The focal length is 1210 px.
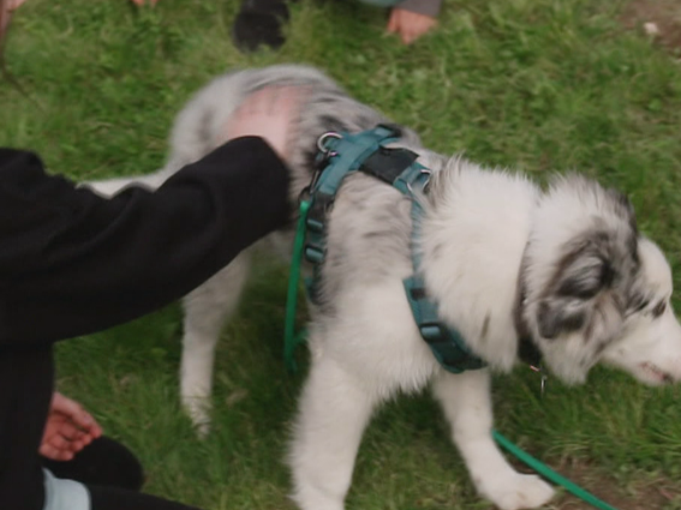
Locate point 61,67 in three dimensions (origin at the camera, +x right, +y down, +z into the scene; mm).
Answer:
(-1160, -782, 5263)

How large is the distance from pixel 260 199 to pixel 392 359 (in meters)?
0.61

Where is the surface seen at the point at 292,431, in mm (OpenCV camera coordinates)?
(-140, 518, 3566)

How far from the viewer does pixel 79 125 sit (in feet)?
16.5

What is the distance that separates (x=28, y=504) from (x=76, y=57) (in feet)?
9.29

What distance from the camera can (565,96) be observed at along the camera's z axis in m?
4.78

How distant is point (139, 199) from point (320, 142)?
2.47 ft

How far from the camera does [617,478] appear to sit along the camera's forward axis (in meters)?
3.54

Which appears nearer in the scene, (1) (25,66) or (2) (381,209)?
(2) (381,209)

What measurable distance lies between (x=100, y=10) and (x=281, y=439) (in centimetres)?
258

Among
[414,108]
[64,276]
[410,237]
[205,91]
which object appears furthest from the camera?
[414,108]

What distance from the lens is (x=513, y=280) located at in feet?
9.82

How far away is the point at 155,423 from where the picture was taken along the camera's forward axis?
385 centimetres

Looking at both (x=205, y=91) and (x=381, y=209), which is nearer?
(x=381, y=209)

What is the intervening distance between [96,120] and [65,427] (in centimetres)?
190

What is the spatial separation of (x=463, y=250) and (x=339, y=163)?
402mm

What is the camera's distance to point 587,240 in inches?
116

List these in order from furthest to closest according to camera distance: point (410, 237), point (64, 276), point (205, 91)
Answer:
point (205, 91)
point (410, 237)
point (64, 276)

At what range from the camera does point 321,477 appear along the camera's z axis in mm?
3392

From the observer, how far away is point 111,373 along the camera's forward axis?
4.06 metres

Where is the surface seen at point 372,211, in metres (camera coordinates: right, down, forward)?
(0.08, -0.11, 3.13)

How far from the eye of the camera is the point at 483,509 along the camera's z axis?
3.49 meters
